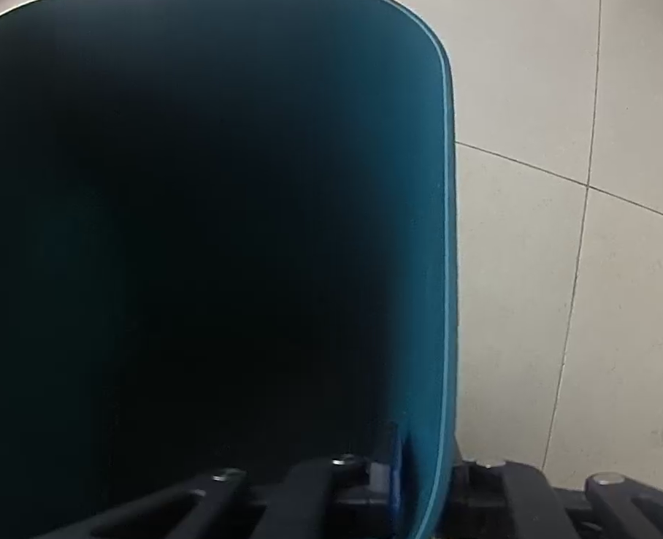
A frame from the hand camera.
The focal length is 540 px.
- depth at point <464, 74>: 23.9 in
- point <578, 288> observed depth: 17.7 in
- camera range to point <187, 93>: 8.3 in
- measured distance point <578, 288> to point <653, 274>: 3.4 in
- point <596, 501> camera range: 3.0 in
